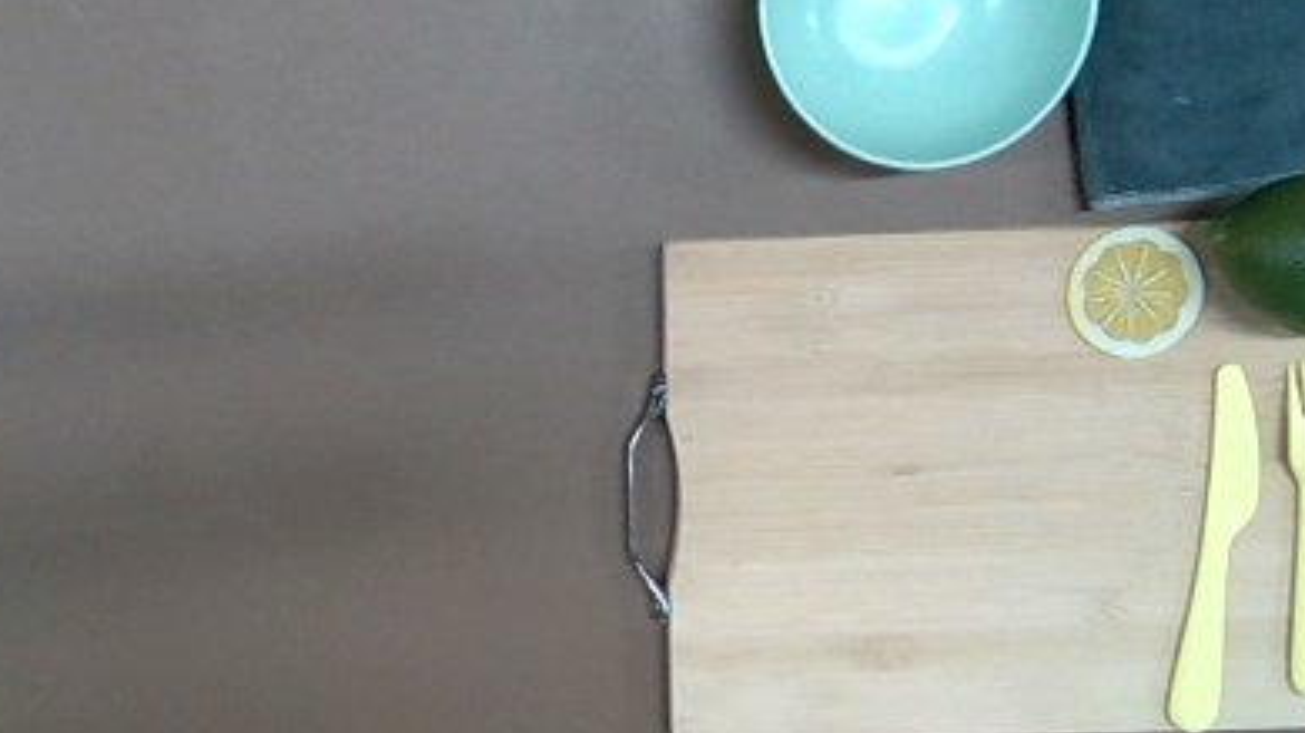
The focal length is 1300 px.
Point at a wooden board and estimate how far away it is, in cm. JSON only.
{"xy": [941, 497], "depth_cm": 58.5}
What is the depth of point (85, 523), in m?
0.605
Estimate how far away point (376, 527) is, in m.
0.601
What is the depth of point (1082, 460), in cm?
58.0
